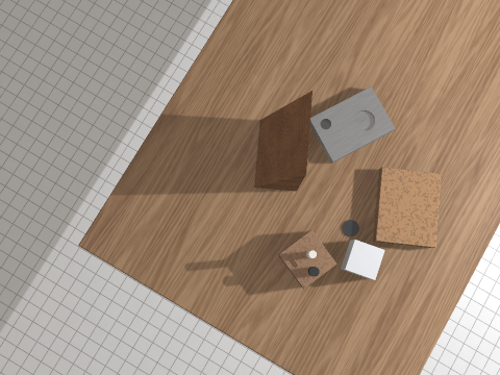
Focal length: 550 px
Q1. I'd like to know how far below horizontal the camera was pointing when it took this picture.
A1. 83°

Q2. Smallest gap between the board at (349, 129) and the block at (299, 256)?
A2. 0.11 m

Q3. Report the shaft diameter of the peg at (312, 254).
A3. 0.01 m

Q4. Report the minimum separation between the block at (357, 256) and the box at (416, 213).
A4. 0.01 m

